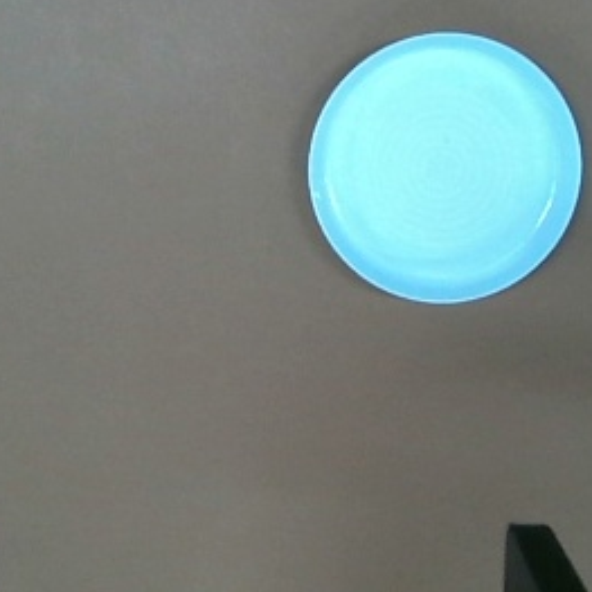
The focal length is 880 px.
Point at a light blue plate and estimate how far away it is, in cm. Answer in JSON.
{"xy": [446, 142], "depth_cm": 60.9}
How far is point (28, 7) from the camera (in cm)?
62.4
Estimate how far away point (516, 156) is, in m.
0.606
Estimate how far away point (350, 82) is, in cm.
59.8
